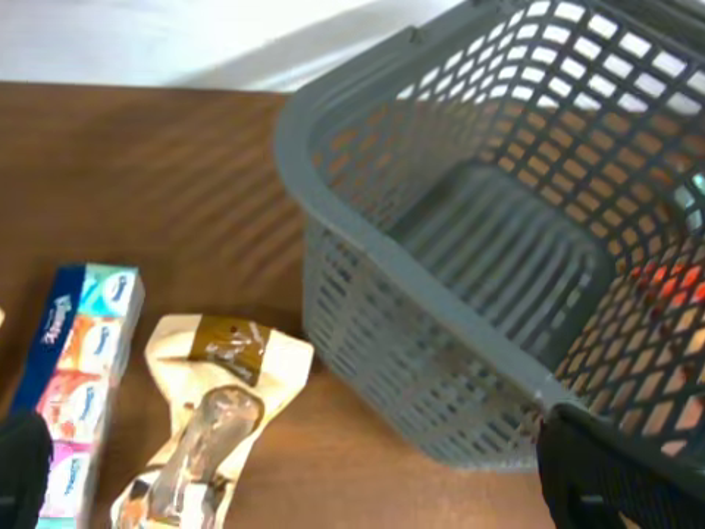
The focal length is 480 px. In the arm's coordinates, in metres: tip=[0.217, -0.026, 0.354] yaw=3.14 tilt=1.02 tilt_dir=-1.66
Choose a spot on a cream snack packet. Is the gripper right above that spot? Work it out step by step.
Cream snack packet: pixel (212, 426)
Where the gripper would land: (247, 528)
Gap right in the picture ≈ -0.036 m
Gap up in the picture ≈ 0.075 m
Picture right, in the arm's axes = (cos(yaw), sin(yaw)) = (cos(3.14), sin(3.14)) = (-1.000, 0.002)
Picture up, in the arm's axes = (-sin(yaw), cos(yaw)) = (-0.002, -1.000)
Move = gap right · picture right + gap up · picture up = -0.036 · (-1.000, 0.002) + 0.075 · (-0.002, -1.000) = (0.036, -0.075) m
Goal = tip + move = (0.217, -0.026) + (0.036, -0.075) = (0.253, -0.101) m
Length of the move = √(0.036² + (-0.075)²) = 0.083 m
Lined up (within 0.02 m)? 0.083 ≥ 0.02, so no
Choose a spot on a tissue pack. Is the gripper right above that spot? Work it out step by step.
Tissue pack: pixel (80, 373)
Where the gripper would land: (247, 528)
Gap right in the picture ≈ -0.148 m
Gap up in the picture ≈ 0.110 m
Picture right, in the arm's axes = (cos(yaw), sin(yaw)) = (cos(3.14), sin(3.14)) = (-1.000, 0.002)
Picture up, in the arm's axes = (-sin(yaw), cos(yaw)) = (-0.002, -1.000)
Move = gap right · picture right + gap up · picture up = -0.148 · (-1.000, 0.002) + 0.110 · (-0.002, -1.000) = (0.148, -0.110) m
Goal = tip + move = (0.217, -0.026) + (0.148, -0.110) = (0.365, -0.136) m
Length of the move = √(0.148² + (-0.110)²) = 0.184 m
Lined up (within 0.02 m)? 0.184 ≥ 0.02, so no
